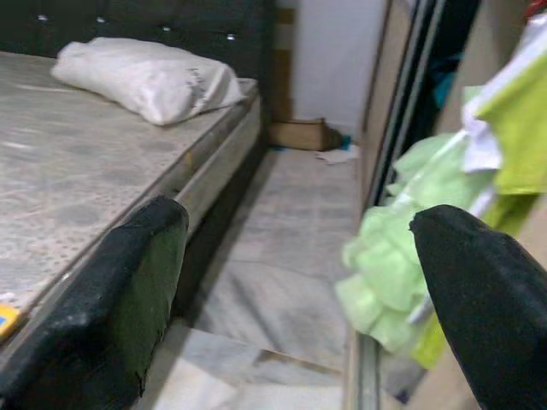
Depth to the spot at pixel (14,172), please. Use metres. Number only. 0.753
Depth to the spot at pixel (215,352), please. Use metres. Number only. 0.876
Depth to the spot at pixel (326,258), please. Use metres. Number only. 1.159
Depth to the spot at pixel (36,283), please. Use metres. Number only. 0.522
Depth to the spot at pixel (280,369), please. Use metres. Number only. 0.863
